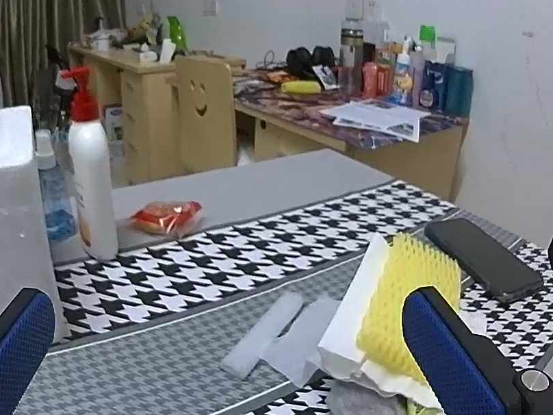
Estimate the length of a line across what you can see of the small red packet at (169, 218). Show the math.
True span: about 7.7 cm
Endpoints: (131, 220), (195, 218)
Span in pixels = sqrt((195 - 131)^2 + (220 - 218)^2) = 64 px
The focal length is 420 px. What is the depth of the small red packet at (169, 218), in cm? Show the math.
Distance = focal length * true span / span in pixels = 420 * 7.7 / 64 = 50.5 cm
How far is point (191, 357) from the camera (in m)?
0.307
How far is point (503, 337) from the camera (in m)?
0.303
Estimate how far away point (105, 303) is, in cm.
36.5
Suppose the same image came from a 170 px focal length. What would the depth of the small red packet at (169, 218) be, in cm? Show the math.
Distance = focal length * true span / span in pixels = 170 * 7.7 / 64 = 20.5 cm
